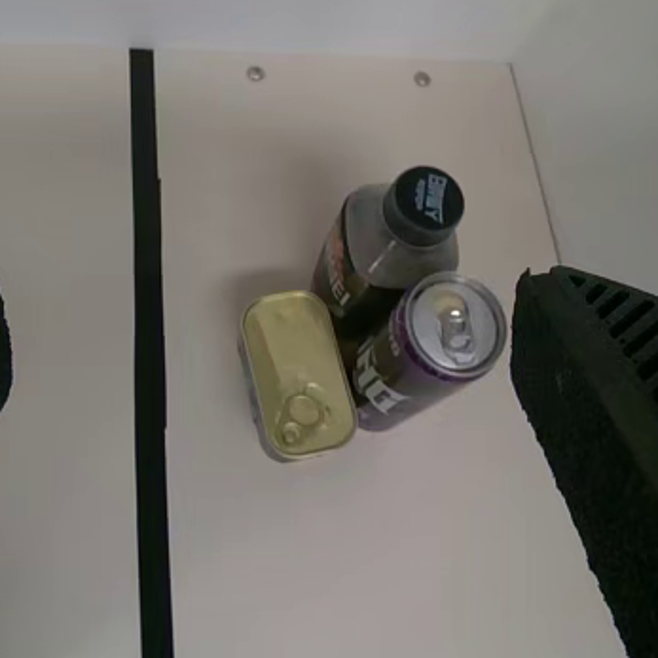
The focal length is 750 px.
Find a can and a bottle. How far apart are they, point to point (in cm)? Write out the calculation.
Can: at (440, 338), depth ≈ 37.2 cm
Bottle: at (391, 236), depth ≈ 39.7 cm
Gap in the image plane ≈ 5.6 cm
Depth gap = 39.7 − 37.2 = 2.5 cm
Straight-line distance = √(gap in the image plane² + depth gap²) = √(5.6² + 2.5²) = 6.1 cm
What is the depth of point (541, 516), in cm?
49.9
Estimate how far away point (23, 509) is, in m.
0.44
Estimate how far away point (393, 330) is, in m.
0.38
